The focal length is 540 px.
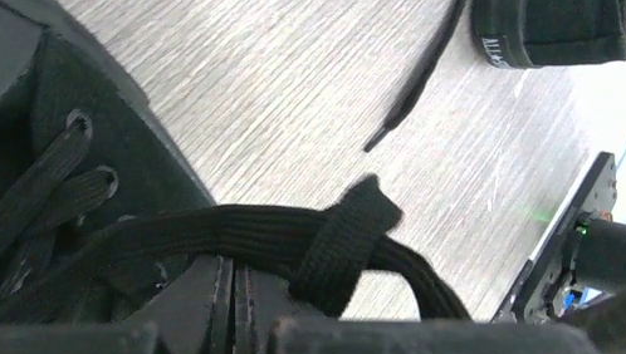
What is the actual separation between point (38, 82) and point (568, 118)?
455 mm

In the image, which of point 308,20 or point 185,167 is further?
point 308,20

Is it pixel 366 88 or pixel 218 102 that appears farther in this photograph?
pixel 366 88

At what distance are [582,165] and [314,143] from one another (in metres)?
0.363

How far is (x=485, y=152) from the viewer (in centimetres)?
38.1

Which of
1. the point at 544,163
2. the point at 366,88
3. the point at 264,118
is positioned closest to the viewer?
the point at 264,118

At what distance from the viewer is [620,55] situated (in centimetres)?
29.8

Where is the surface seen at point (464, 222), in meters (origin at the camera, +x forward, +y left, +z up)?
(0.378, -0.099, -0.030)

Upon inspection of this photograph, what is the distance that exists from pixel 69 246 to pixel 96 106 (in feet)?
0.120

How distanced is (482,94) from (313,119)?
15.7cm

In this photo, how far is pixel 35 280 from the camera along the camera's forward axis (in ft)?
0.385

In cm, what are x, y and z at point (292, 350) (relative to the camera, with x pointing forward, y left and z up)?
(3.4, 0.1, -1.1)

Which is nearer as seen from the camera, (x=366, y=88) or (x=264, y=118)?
(x=264, y=118)

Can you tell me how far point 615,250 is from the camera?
0.485 m

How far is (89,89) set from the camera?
13.1 cm

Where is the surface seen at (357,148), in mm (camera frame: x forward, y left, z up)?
(277, -21, 14)

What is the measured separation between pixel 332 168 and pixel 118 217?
0.452 feet

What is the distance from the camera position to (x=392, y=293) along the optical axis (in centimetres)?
32.7

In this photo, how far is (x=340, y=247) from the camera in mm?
102

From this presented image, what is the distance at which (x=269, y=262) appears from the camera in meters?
0.110

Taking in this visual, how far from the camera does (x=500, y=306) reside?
45.0 cm

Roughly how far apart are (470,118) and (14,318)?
0.301 meters

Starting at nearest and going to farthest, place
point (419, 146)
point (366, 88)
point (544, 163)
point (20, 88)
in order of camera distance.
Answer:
1. point (20, 88)
2. point (366, 88)
3. point (419, 146)
4. point (544, 163)
